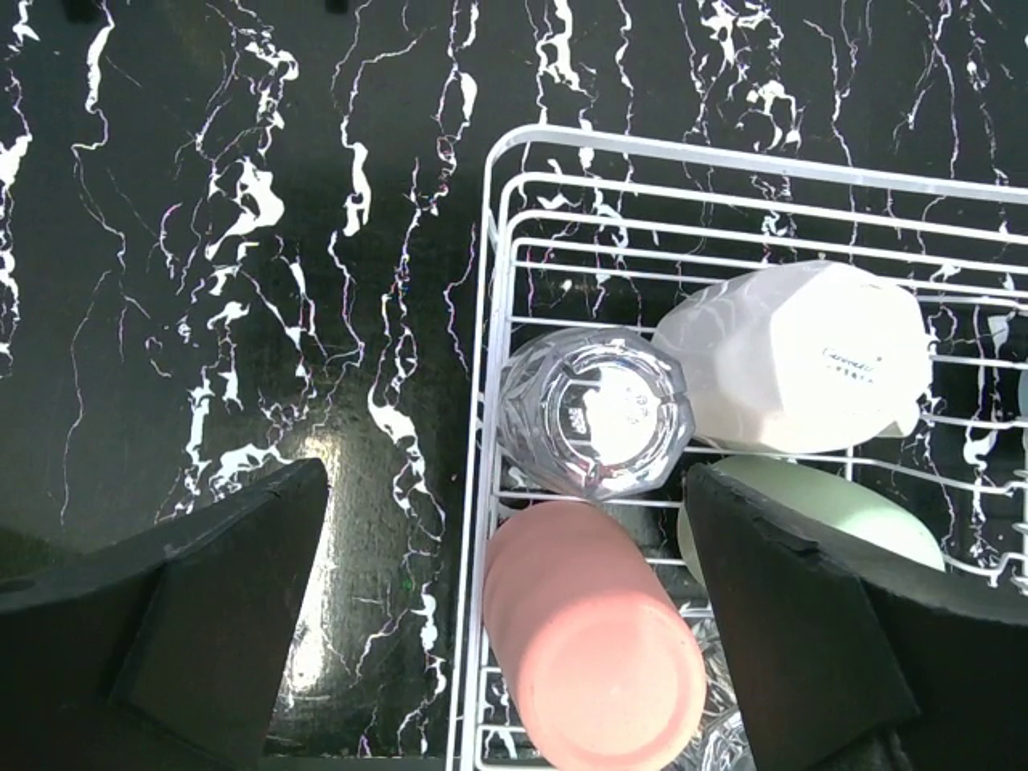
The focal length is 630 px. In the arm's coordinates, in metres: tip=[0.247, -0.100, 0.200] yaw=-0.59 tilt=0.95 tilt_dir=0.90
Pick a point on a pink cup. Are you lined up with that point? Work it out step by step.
Pink cup: pixel (598, 654)
Going straight down, the gripper lands at: (475, 456)
Gap right in the picture ≈ 0.033 m
Gap up in the picture ≈ -0.058 m
Picture right, in the arm's axes = (cos(yaw), sin(yaw)) = (cos(-0.59), sin(-0.59)) = (0.831, -0.556)
Picture up, in the arm's axes = (-sin(yaw), cos(yaw)) = (0.556, 0.831)
Move = gap right * picture right + gap up * picture up = 0.033 * (0.831, -0.556) + (-0.058) * (0.556, 0.831) = (-0.005, -0.067) m
Target = tip + move = (0.247, -0.100) + (-0.005, -0.067) = (0.242, -0.167) m
Distance to move = sqrt((-0.005)^2 + (-0.067)^2) = 0.067 m
Lined up (within 0.02 m)? 0.067 >= 0.02, so no
